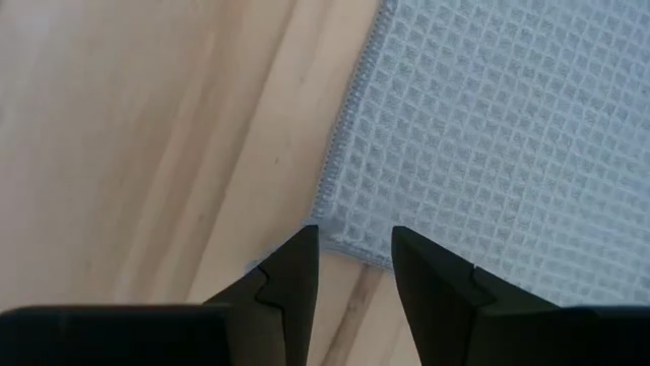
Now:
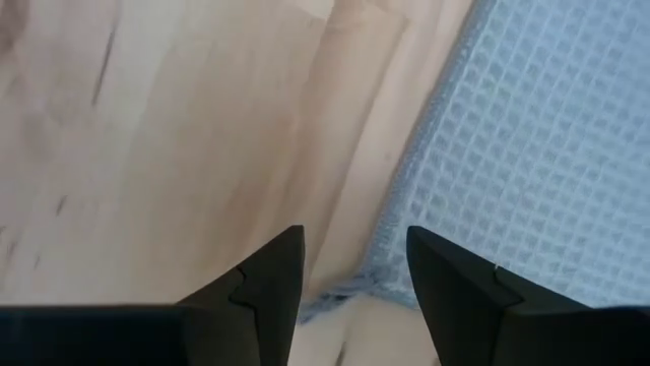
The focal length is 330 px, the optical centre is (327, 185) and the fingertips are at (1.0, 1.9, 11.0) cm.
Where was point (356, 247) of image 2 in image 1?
[300, 197]
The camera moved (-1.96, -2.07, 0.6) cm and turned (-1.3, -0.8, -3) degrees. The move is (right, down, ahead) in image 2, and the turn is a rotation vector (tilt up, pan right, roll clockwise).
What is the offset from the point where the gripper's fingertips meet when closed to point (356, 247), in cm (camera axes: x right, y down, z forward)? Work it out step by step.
In image 1: (300, 197)
Lens distortion: small
Corrected for the turn = (300, 197) rotated by (1.3, 0.8, 3) degrees = (304, 188)
Shift in y = 188 − 247 = -59 px
Pixels from centre = 188 − 185 = 3 px
Depth = (focal length × move down − pixels from centre × move ahead) / shift = (330 × (-2.07) − 3 × 0.6) / (-59) = (-683.1 − 1.8) / (-59) = -684.9 / (-59) = 11.6 cm
Right of the camera = (x − centre x) × depth / focal length = (356 − 327) × 11.6 / 330 = 1.0 cm
Down from the camera = (y − centre y) × depth / focal length = (247 − 185) × 11.6 / 330 = 2.2 cm
Offset = (right, down, depth) − fingertips = (1.0, 2.2, 11.6) − (1.0, 1.9, 11.0) = (0.0, 0.3, 0.6) cm
Between the fingers? maybe
